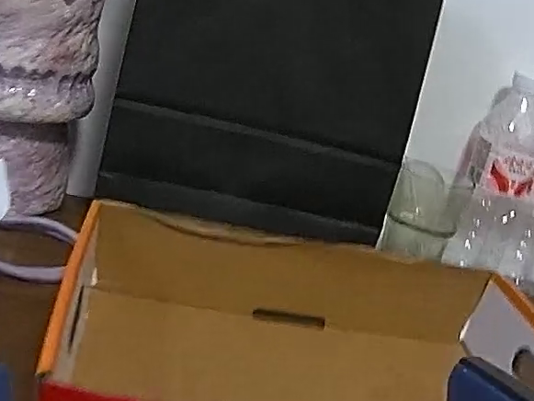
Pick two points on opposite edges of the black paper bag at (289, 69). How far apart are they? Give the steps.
Actual span ≈ 24.7 cm
Edges: (130, 30), (416, 100)
Span in pixels = √((416 - 130)² + (100 - 30)²) = 294 px
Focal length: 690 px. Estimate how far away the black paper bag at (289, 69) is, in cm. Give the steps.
Distance from the camera = focal length · actual span / span in pixels = 690 · 24.7 / 294 = 58.0 cm
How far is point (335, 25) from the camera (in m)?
0.557
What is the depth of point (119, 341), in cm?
45.4
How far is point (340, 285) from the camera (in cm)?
52.8
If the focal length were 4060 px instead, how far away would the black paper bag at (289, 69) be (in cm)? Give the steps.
Distance from the camera = focal length · actual span / span in pixels = 4060 · 24.7 / 294 = 341.1 cm
